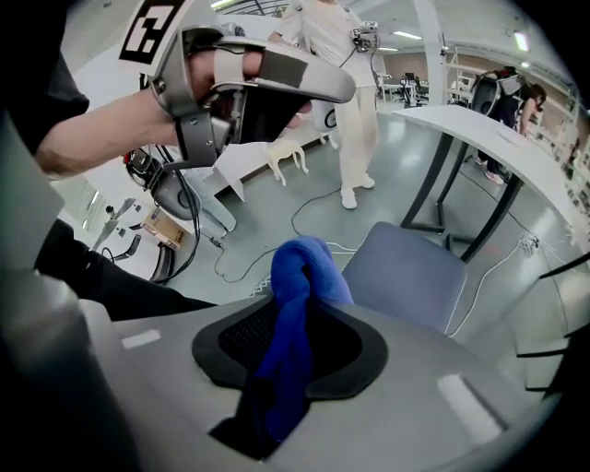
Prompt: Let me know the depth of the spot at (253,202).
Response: 177.6 cm

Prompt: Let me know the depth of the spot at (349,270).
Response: 45.0 cm

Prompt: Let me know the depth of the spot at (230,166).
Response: 190.0 cm

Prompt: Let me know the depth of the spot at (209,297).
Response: 114.6 cm

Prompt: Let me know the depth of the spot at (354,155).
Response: 87.7 cm

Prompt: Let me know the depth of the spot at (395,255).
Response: 41.3 cm

